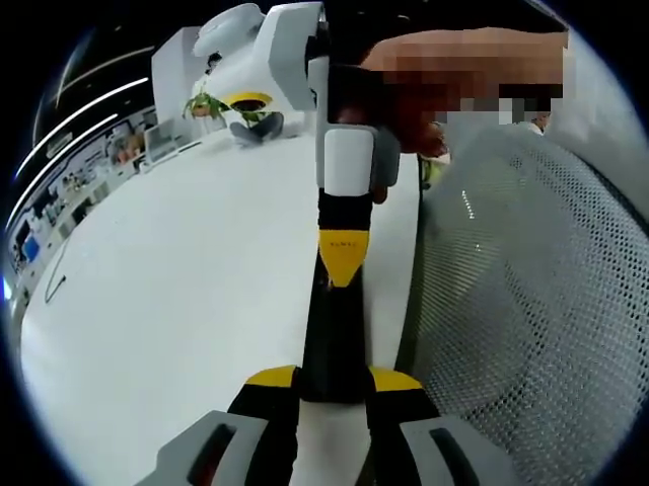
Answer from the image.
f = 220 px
(1) Depth of the surface at x=404, y=134 from the viewer?
Solution: Roughly 0.097 meters.
(2) Given 0.05 meters, is the surface at x=279, y=104 nearer the camera than that?
Solution: no
(3) Not the pixel distance, the real one: how far is the surface at x=239, y=229 from the surface at x=272, y=229?
Solution: Approximately 0.042 meters.
(4) I'd like the distance from the camera to the surface at x=277, y=167.
Solution: About 0.368 meters from the camera.
(5) Length of the straight line joining the surface at x=451, y=333 and the surface at x=435, y=331?
Solution: ~0.014 meters
(6) Can you tell me which is farther away, the surface at x=451, y=333 or the surface at x=239, y=229?
Solution: My answer is the surface at x=239, y=229.
(7) Which one is closer up, the surface at x=272, y=229 or the surface at x=435, y=331?
Solution: Pretty sure it's the surface at x=435, y=331.
(8) Measure how far the surface at x=404, y=134 and the surface at x=277, y=167 are from each other.
Solution: Straight line: 0.326 meters.
